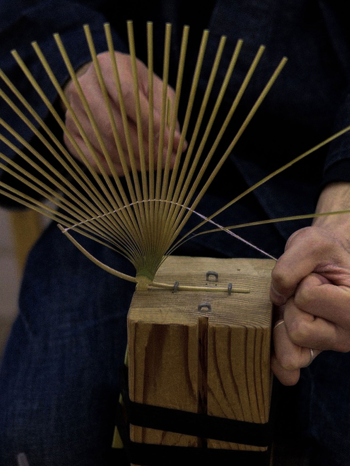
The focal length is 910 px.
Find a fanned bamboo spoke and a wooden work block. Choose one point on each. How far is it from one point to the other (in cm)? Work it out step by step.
Fanned bamboo spoke: at (47, 145), depth ≈ 60.8 cm
Wooden work block: at (202, 346), depth ≈ 60.6 cm
Gap across the image ≈ 16.8 cm
Depth gap = 60.8 - 60.6 = 0.2 cm
Distance = sqrt(gap across the image^2 + depth gap^2) = sqrt(16.8^2 + 0.2^2) = 16.8 cm
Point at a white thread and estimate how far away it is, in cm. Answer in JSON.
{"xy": [183, 206], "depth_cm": 61.1}
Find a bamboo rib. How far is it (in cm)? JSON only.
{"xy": [172, 128], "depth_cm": 59.4}
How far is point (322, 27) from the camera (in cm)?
77.0
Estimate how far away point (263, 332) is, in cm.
59.2
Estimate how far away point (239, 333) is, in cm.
59.4
